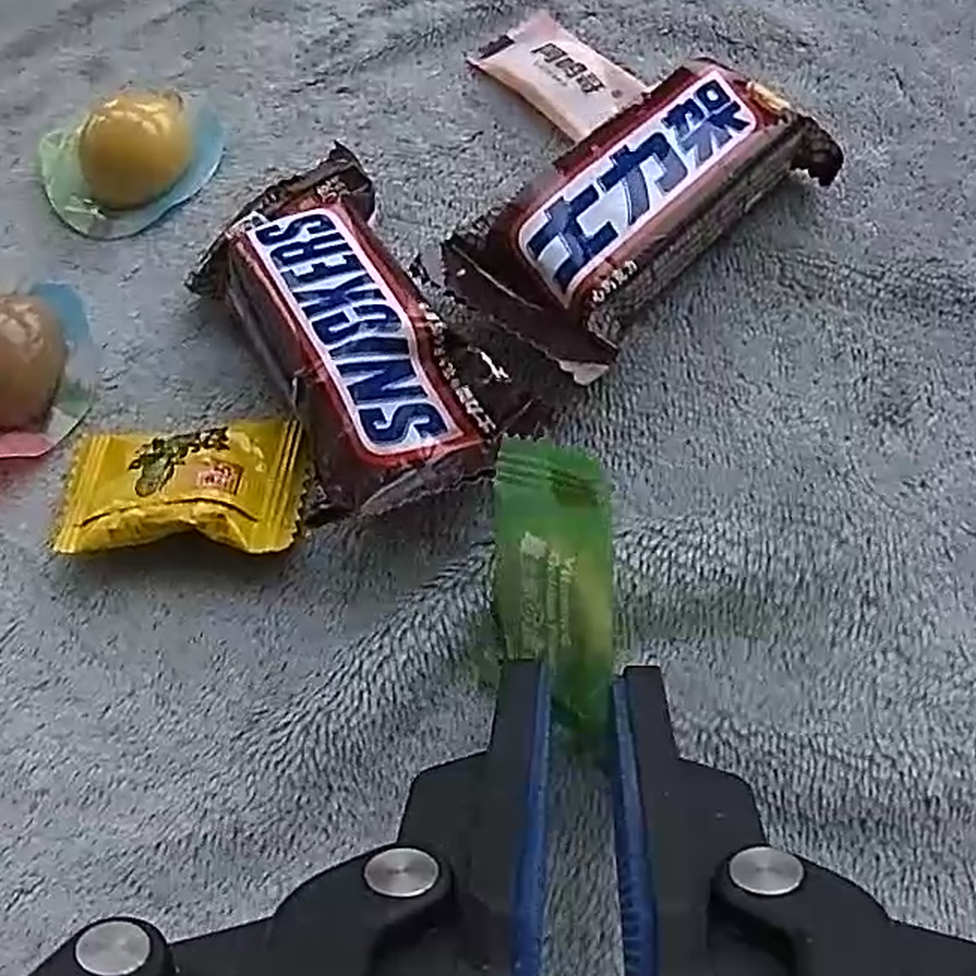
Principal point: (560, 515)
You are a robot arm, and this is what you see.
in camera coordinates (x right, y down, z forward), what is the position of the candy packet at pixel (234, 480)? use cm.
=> (-5.3, 0.4, 14.1)
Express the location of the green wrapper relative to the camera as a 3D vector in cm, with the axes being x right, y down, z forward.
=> (-0.2, 0.5, 12.8)
